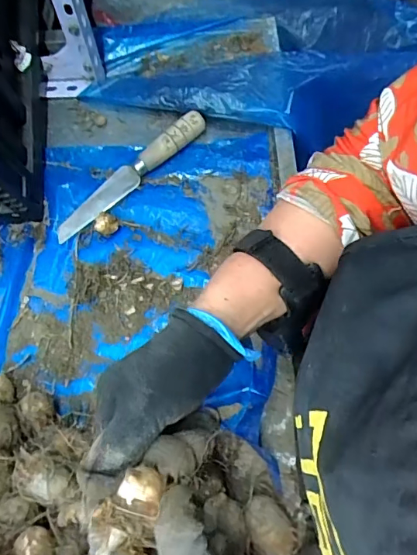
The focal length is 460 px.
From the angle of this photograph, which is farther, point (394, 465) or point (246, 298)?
point (246, 298)

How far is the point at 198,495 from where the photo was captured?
37.5 centimetres

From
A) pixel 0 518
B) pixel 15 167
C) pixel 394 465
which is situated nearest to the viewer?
pixel 394 465

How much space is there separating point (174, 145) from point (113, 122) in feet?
0.307

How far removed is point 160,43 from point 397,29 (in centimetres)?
32.3

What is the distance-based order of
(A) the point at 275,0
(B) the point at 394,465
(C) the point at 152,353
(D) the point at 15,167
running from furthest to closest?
1. (A) the point at 275,0
2. (D) the point at 15,167
3. (C) the point at 152,353
4. (B) the point at 394,465

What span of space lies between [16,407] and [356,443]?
32.0 centimetres

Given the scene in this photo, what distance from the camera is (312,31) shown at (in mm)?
622

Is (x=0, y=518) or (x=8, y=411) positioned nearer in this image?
(x=0, y=518)

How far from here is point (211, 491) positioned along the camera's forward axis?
0.376 m

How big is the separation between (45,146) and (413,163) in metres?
0.417

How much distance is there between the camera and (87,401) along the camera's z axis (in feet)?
1.423

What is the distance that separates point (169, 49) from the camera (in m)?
0.577

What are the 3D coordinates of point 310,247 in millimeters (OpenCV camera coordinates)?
(70, -20, 313)

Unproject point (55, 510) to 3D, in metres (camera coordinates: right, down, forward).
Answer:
(-0.119, 0.181, 0.355)

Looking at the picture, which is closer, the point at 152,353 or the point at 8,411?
the point at 152,353

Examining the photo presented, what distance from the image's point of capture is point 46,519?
348mm

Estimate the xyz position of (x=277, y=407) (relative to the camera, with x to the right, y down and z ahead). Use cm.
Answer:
(6.5, 12.2, 43.1)

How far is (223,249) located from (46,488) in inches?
10.72

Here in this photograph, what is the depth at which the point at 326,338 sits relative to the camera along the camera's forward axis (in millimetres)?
235

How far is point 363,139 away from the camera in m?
0.312

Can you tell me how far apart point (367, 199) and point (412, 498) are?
0.212 meters

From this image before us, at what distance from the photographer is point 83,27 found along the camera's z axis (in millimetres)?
487
